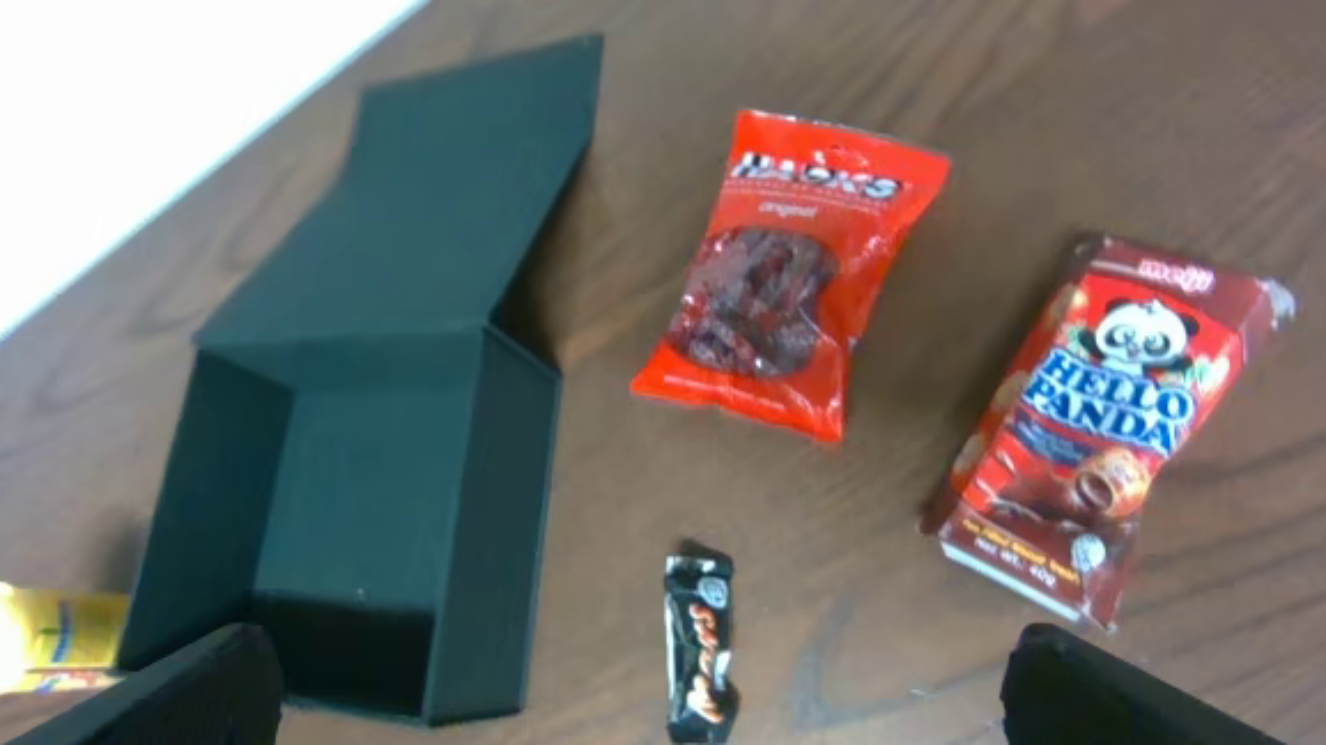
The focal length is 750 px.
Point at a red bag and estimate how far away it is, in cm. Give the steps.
Position in the image: (833, 187)
Endpoints: (706, 241), (872, 307)
Size in the image = √((872 - 706)² + (307 - 241)²) = 179 px
True size ≈ 8.9 cm
Depth = focal length · true size / size in the image = 750 · 8.9 / 179 = 37.3 cm
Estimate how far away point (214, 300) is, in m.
0.55
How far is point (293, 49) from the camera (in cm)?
56.0
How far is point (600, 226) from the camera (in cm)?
44.2
